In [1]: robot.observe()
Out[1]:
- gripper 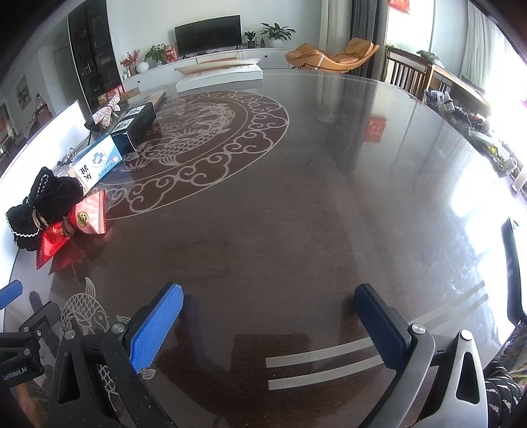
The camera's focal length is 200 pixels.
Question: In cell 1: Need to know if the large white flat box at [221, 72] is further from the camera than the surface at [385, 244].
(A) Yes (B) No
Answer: (A)

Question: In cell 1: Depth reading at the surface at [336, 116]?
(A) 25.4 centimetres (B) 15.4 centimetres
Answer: (A)

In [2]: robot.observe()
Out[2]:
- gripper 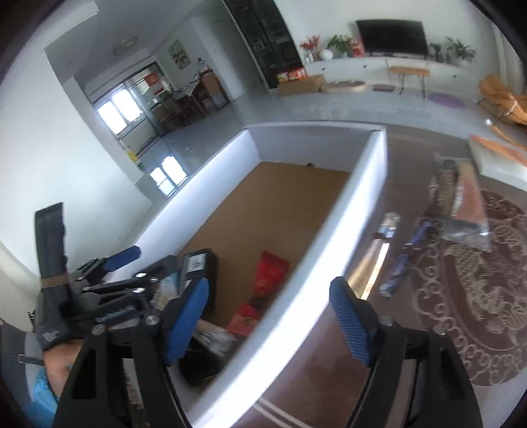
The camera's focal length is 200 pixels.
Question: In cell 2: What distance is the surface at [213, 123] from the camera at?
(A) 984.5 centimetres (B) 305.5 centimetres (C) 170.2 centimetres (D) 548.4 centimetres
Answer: (B)

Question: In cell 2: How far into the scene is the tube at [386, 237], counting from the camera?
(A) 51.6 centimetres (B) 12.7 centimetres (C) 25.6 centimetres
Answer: (C)

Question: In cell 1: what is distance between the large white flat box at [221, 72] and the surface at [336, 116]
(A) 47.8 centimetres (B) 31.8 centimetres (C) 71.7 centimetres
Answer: (B)

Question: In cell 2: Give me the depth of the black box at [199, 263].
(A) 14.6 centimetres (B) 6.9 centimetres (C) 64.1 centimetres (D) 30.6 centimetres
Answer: (D)

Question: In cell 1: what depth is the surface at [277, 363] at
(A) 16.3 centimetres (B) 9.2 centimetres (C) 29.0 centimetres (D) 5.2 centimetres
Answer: (B)

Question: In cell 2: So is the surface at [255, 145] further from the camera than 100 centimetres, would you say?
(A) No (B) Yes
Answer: (A)

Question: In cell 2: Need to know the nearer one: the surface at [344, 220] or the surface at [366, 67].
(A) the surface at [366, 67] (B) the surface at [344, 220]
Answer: (B)

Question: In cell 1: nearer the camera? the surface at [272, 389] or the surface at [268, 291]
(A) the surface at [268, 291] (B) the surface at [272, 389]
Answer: (B)

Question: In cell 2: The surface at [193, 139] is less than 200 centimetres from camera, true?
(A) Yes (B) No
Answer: (B)

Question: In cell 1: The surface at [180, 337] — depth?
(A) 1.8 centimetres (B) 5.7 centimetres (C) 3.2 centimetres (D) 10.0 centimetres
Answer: (D)

